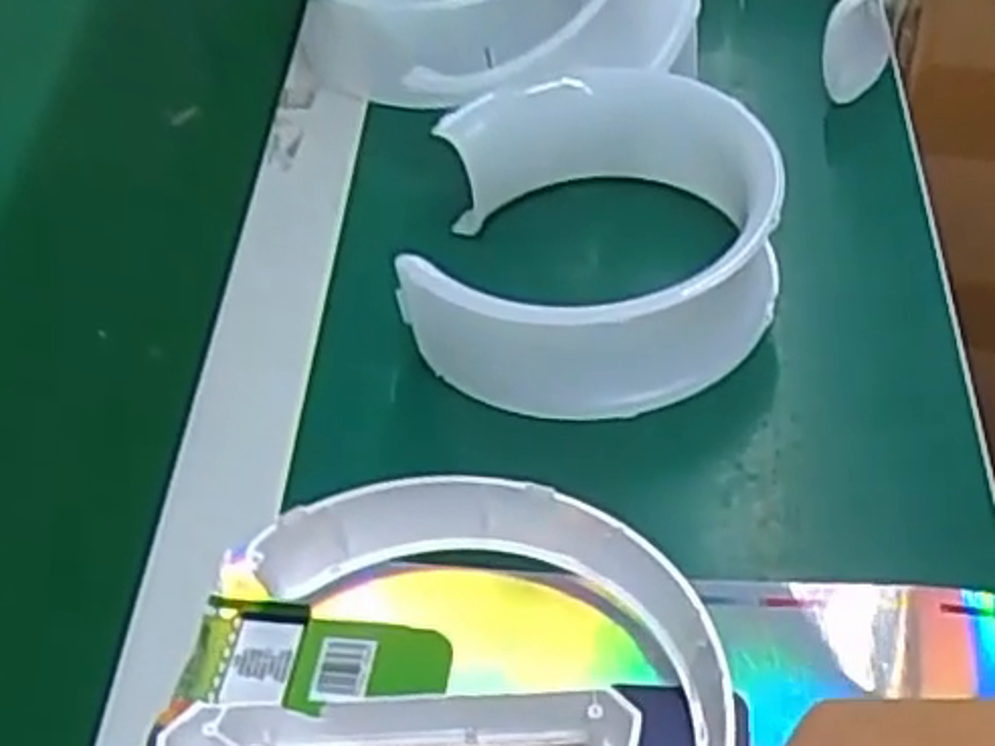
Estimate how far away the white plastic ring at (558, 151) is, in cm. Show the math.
Edges: (396, 263), (778, 263)
True size ≈ 14.8 cm
Size in the image = 778 − 396 = 382 px
Focal length ≈ 1220 px
Distance = focal length × true size / size in the image = 1220 × 14.8 / 382 = 47.3 cm
